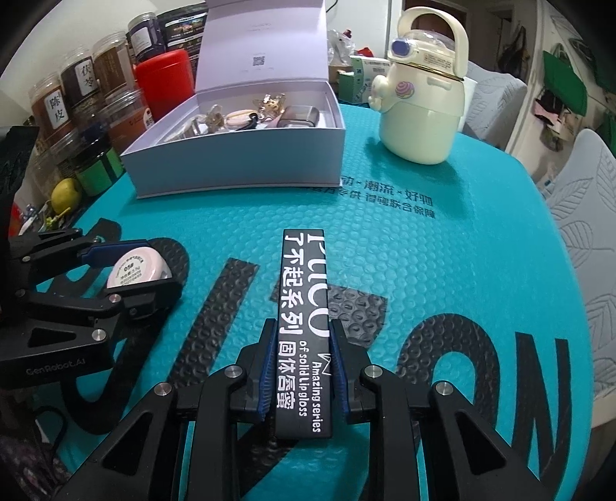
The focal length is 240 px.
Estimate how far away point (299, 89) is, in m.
0.30
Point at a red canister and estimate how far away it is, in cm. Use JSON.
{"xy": [166, 84], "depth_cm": 24.1}
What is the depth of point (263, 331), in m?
0.10
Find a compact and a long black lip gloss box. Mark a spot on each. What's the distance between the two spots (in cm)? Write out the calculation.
Compact: pixel (136, 271), depth ≈ 12.5 cm
Long black lip gloss box: pixel (304, 300), depth ≈ 11.7 cm
Difference across the image ≈ 10.9 cm
Depth difference = 12.5 − 11.7 = 0.8 cm
Total distance = √(difference across the image² + depth difference²) = √(10.9² + 0.8²) = 10.9 cm
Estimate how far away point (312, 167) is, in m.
0.19
